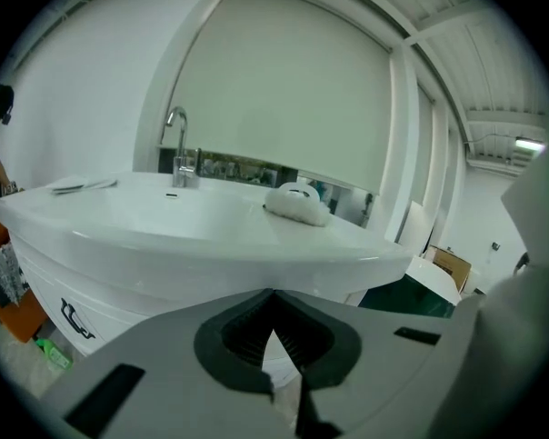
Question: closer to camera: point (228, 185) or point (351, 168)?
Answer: Point (228, 185)

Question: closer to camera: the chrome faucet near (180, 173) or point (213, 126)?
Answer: The chrome faucet near (180, 173)

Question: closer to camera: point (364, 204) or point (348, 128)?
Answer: Point (348, 128)

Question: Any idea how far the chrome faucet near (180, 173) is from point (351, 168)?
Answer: Approx. 985 millimeters

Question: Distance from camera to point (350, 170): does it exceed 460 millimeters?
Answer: Yes

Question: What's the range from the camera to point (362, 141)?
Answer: Approx. 809 millimeters

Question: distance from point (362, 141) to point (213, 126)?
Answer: Approx. 963 millimeters

